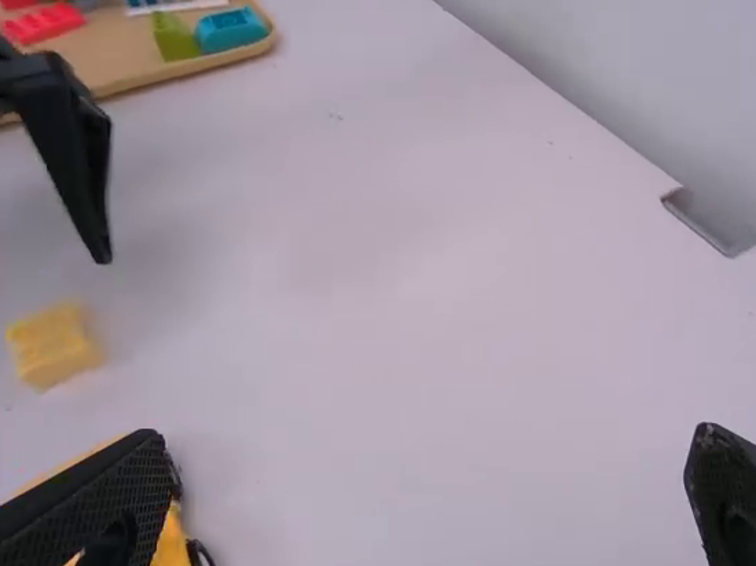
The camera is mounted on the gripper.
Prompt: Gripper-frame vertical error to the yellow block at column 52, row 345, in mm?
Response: down: 87 mm

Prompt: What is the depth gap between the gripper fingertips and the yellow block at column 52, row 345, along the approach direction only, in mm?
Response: 156 mm

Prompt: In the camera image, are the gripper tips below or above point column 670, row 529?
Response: above

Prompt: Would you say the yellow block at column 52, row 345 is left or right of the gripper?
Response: left

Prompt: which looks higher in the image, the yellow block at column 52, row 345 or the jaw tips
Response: the yellow block at column 52, row 345

